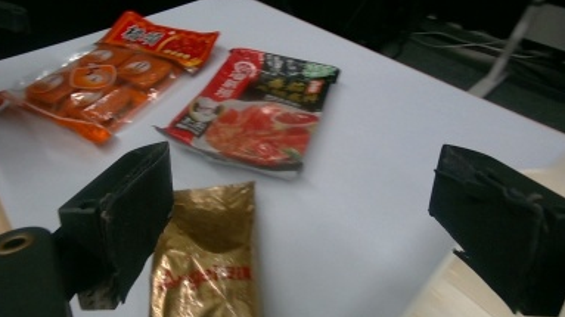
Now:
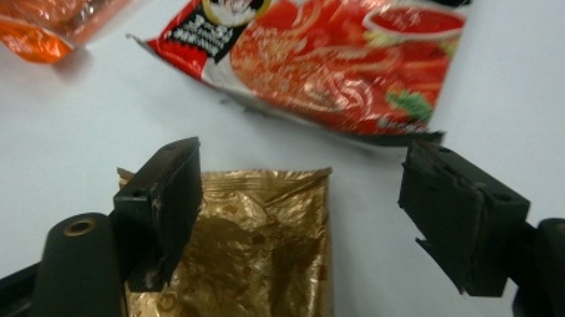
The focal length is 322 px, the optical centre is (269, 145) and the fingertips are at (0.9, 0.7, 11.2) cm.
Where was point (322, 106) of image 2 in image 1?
[250, 155]
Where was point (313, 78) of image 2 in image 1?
[245, 144]
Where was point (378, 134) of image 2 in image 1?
[275, 165]
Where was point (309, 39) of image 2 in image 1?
[244, 127]
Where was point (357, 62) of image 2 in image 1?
[265, 136]
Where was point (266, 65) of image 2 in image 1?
[223, 139]
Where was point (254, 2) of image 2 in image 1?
[216, 110]
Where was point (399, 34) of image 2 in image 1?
[287, 124]
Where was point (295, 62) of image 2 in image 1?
[237, 137]
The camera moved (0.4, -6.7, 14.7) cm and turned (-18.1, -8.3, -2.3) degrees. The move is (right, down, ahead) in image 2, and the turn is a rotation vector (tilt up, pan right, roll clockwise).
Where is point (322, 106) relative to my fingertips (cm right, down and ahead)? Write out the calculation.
Match in image 1: (250, 155)
Lens distortion: small
Without the rotation = (250, 155) rotated by (18.1, 8.3, 2.3) degrees = (299, 51)
Shift in y = 51 - 106 = -55 px
Pixels from centre = 51 - 145 = -94 px
Depth = (focal length * move down - pixels from centre * move ahead) / shift = (322 * (-6.7) - (-94) * 14.7) / (-55) = (-2157.4 - (-1381.8)) / (-55) = -775.6 / (-55) = 14.1 cm
Right of the camera = (x - centre x) * depth / focal length = (322 - 269) * 14.1 / 322 = 2.3 cm
Down from the camera = (y - centre y) * depth / focal length = (106 - 145) * 14.1 / 322 = -1.7 cm
From the fingertips = (right, down, depth) - fingertips = (2.3, -1.7, 14.1) - (0.9, 0.7, 11.2) = (1.4, -2.4, 2.9) cm
Between the fingers? no
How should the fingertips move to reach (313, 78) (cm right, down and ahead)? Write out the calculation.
Match in image 1: (245, 144)
Lens distortion: small
Without the rotation = (245, 144) rotated by (18.1, 8.3, 2.3) degrees = (294, 38)
Shift in y = 38 - 78 = -40 px
Pixels from centre = 38 - 145 = -107 px
Depth = (focal length * move down - pixels from centre * move ahead) / shift = (322 * (-6.7) - (-107) * 14.7) / (-40) = (-2157.4 - (-1572.9)) / (-40) = -584.5 / (-40) = 14.6 cm
Right of the camera = (x - centre x) * depth / focal length = (313 - 269) * 14.6 / 322 = 2.0 cm
Down from the camera = (y - centre y) * depth / focal length = (78 - 145) * 14.6 / 322 = -3.0 cm
From the fingertips = (right, down, depth) - fingertips = (2.0, -3.0, 14.6) - (0.9, 0.7, 11.2) = (1.1, -3.7, 3.4) cm
Between the fingers? no
